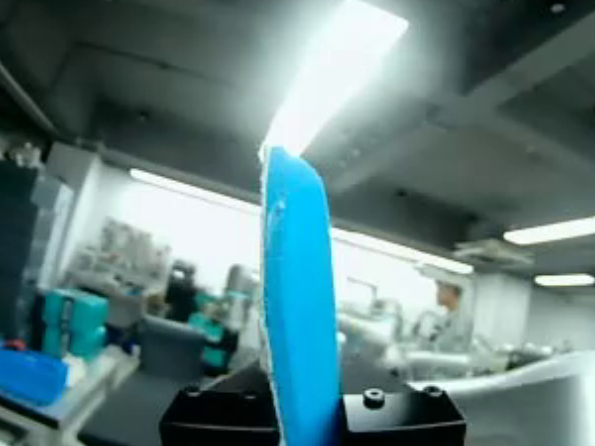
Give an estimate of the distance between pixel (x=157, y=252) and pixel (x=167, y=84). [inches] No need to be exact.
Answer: About 76 inches.
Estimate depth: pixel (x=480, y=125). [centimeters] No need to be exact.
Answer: About 269 centimeters.
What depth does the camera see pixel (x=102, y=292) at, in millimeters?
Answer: About 4140 millimeters.
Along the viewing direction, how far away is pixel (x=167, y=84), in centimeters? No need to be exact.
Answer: About 360 centimeters.
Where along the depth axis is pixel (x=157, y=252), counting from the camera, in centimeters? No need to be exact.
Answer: About 457 centimeters.
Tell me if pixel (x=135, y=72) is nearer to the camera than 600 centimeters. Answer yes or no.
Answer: Yes.
